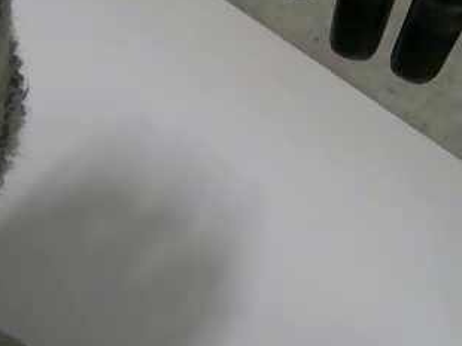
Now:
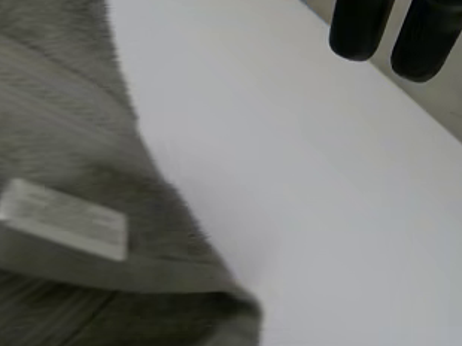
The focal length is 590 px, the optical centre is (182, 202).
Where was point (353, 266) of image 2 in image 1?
[241, 217]
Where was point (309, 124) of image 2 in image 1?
[161, 64]
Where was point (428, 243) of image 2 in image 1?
[319, 178]
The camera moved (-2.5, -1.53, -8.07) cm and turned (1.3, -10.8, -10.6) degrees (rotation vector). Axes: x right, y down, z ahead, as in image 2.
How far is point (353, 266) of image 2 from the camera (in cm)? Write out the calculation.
Same point in image 1: (241, 217)
Lens distortion: small
With the camera's turn undone = (241, 217) rotated by (-1.3, 10.8, 10.6) degrees = (351, 253)
Parallax in y = 253 - 266 = -13 px
Pixels from centre = 253 - 202 = 51 px
Depth = (focal length * move down - pixels from centre * move ahead) / parallax = (590 * (-1.53) - 51 * (-8.07)) / (-13) = (-902.7 - (-411.57)) / (-13) = -491.13 / (-13) = 37.8 cm
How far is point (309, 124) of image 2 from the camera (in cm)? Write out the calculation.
Same point in image 1: (161, 64)
Lens distortion: small
With the camera's turn undone = (161, 64) rotated by (-1.3, 10.8, 10.6) degrees = (297, 85)
Parallax in y = 85 - 124 = -39 px
Pixels from centre = 85 - 202 = -117 px
Depth = (focal length * move down - pixels from centre * move ahead) / parallax = (590 * (-1.53) - (-117) * (-8.07)) / (-39) = (-902.7 - 944.19) / (-39) = -1846.89 / (-39) = 47.4 cm
